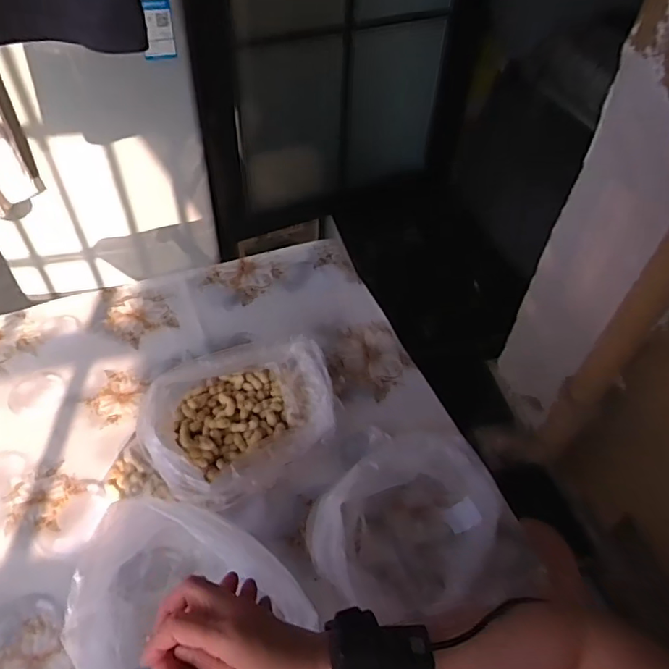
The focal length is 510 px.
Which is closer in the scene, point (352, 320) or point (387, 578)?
point (387, 578)

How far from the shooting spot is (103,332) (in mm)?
760

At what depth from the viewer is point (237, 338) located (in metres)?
0.768

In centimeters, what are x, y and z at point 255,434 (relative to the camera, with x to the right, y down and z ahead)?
(-9.7, 12.2, 62.7)

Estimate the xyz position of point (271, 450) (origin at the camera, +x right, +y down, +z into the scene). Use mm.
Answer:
(-72, 133, 589)

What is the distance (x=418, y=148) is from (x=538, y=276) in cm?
77.8

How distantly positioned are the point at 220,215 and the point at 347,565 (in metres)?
1.211

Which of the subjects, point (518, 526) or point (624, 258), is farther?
point (624, 258)

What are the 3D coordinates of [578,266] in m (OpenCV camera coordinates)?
(0.437, -0.121, 0.923)

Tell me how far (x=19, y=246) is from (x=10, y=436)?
2.725ft

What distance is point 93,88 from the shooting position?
1.071 m

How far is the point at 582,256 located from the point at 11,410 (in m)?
0.919

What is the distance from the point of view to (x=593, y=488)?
2.982 feet

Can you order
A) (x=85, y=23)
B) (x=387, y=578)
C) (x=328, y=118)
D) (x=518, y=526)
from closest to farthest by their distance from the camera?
(x=85, y=23), (x=387, y=578), (x=518, y=526), (x=328, y=118)

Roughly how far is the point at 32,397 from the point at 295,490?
1.233ft

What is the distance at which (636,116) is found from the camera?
76.3 centimetres

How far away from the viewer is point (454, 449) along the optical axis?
0.582 m

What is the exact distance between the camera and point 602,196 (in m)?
0.851

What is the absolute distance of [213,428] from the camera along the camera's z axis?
62.4cm

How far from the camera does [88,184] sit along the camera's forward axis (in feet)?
3.986

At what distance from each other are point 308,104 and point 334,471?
46.45 inches

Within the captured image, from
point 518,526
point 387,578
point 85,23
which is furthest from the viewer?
point 518,526

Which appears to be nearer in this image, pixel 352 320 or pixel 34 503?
pixel 34 503
